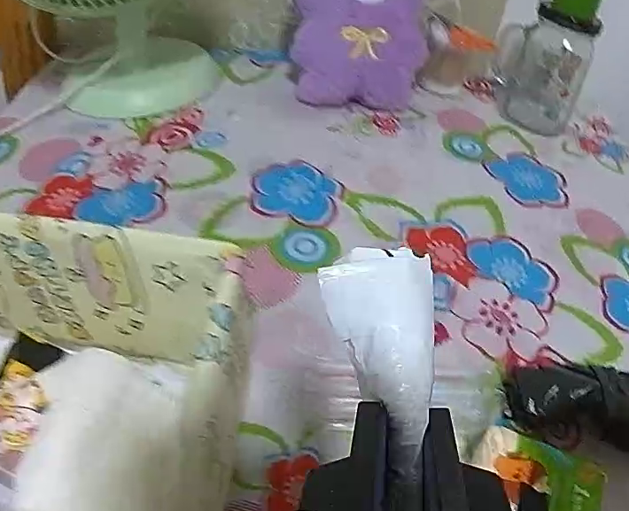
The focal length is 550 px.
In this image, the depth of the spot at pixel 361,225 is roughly 41 centimeters.
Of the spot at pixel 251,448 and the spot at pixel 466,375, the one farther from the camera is the spot at pixel 466,375.
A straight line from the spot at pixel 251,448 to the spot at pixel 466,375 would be 14 centimeters long.
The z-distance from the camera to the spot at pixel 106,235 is 23 centimeters.
